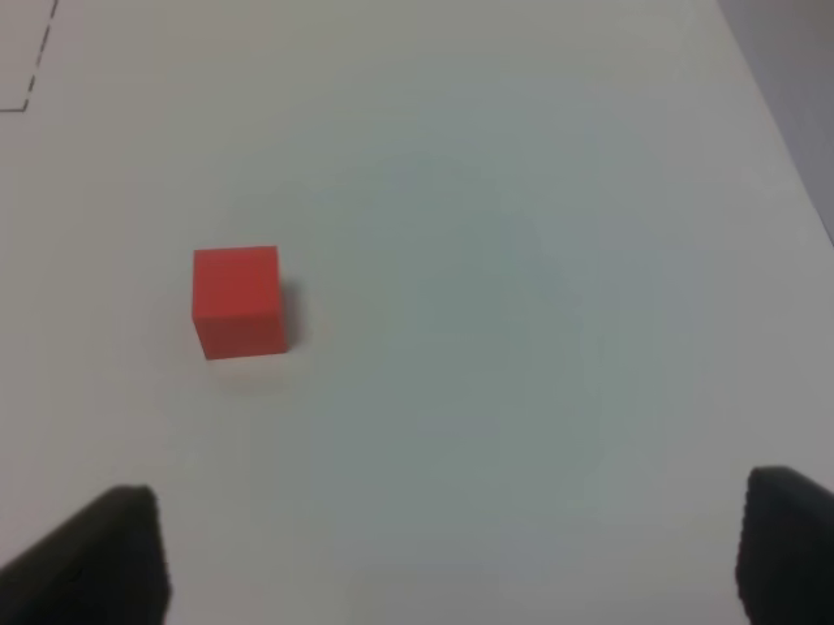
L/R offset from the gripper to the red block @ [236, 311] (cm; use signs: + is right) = -8
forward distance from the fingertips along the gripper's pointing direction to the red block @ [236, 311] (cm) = 25
